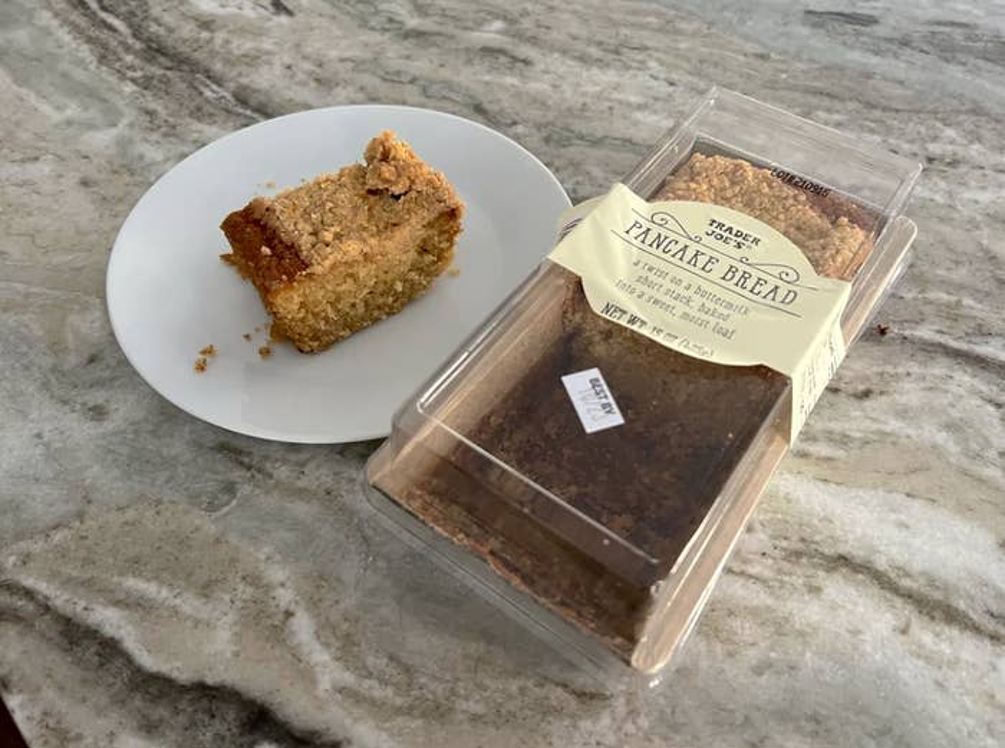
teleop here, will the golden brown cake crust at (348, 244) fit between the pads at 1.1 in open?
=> no
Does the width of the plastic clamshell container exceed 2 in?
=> yes
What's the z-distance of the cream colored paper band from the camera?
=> 17.3 in
